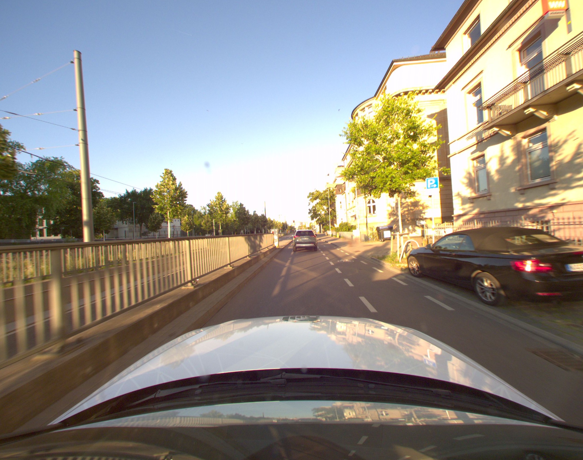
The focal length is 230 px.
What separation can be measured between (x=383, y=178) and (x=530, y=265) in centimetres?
660

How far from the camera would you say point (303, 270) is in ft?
29.8

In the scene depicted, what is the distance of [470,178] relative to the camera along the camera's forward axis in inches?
482

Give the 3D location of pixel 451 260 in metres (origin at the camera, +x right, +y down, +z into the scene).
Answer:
(3.69, 0.69, 5.17)

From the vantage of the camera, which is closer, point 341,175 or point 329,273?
point 329,273

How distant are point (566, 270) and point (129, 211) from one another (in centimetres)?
7510

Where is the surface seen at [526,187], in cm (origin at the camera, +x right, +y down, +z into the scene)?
(962, -172, 911)

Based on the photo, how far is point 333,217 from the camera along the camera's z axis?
6392 cm

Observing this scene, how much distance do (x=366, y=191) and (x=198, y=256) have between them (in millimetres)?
8092

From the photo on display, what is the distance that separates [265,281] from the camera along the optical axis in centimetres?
723

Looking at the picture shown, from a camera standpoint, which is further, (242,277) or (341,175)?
(341,175)

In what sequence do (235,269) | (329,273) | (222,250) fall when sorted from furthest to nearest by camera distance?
1. (329,273)
2. (235,269)
3. (222,250)

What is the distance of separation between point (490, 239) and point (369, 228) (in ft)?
76.4

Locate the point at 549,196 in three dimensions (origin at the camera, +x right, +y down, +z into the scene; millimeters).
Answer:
(9684, -1224, 8316)

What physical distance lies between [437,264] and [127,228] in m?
83.3

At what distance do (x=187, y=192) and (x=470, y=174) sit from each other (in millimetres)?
18395

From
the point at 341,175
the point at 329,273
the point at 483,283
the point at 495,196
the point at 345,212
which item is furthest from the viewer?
the point at 345,212

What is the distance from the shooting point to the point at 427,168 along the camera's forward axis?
33.7ft

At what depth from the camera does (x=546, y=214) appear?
8.43 metres

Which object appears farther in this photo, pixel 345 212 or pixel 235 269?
pixel 345 212

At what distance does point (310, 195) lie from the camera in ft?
213

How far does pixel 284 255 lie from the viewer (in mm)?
14992

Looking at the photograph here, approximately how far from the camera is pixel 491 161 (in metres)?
10.8
